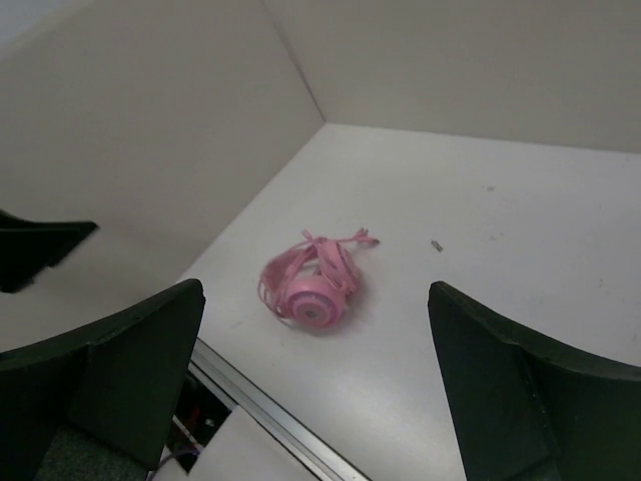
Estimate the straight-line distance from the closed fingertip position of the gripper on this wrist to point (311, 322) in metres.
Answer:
0.55

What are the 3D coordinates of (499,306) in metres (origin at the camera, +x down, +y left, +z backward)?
(0.107, -0.265, -0.611)

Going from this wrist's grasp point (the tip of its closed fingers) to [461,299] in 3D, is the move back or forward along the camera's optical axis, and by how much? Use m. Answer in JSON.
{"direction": "back", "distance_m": 0.030}

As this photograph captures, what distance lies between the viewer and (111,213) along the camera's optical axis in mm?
821

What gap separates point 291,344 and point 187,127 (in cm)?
54.5

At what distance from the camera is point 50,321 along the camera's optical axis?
783 mm

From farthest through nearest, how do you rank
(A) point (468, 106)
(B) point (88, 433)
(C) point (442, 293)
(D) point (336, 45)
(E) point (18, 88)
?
1. (D) point (336, 45)
2. (A) point (468, 106)
3. (E) point (18, 88)
4. (C) point (442, 293)
5. (B) point (88, 433)

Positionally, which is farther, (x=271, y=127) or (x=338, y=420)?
(x=271, y=127)

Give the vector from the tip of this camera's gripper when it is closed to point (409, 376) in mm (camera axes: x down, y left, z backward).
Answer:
(191, -127, -445)

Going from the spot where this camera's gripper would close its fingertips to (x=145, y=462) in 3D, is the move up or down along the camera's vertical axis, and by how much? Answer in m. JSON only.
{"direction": "down", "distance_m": 0.041}

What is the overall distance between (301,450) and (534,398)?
0.59 metres

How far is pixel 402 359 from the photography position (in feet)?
2.02

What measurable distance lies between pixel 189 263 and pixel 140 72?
44.3cm

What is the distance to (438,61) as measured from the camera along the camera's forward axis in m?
0.80

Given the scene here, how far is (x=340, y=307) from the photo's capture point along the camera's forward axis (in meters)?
0.67

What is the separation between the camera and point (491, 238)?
696 millimetres

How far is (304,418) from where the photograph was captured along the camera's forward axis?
0.61 metres

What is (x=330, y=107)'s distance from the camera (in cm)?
112.8

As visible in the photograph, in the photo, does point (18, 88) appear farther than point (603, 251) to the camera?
Yes

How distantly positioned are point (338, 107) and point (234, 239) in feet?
1.54

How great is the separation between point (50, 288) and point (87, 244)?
0.11m

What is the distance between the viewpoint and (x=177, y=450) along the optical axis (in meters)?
0.66

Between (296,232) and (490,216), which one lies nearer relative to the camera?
(490,216)

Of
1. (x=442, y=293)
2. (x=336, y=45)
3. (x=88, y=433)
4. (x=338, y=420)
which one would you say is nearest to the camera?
(x=88, y=433)

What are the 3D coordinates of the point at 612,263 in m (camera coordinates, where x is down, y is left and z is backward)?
(0.038, -0.427, -0.586)

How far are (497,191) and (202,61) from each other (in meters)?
0.70

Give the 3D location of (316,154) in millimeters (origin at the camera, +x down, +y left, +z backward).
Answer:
(-230, 34, -1092)
